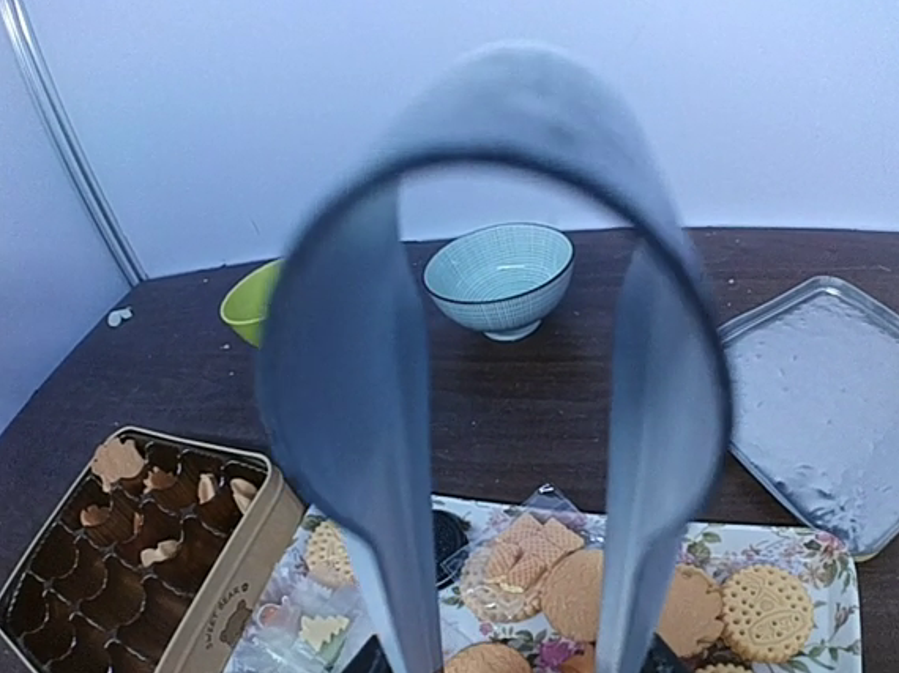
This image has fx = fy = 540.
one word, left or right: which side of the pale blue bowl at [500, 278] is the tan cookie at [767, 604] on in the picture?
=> Right.
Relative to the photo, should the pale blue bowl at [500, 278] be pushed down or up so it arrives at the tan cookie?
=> Down.
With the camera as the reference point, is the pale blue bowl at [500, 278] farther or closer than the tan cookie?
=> Farther.
